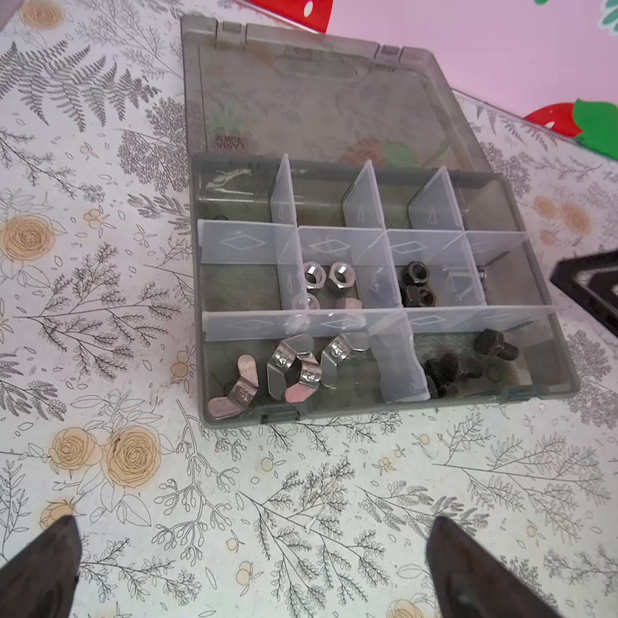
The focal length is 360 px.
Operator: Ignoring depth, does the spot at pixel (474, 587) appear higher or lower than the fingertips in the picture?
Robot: lower
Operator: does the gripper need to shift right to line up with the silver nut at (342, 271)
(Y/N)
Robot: Y
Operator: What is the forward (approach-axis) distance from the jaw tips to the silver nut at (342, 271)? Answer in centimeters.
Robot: 24.1
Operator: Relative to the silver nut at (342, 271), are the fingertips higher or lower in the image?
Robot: lower
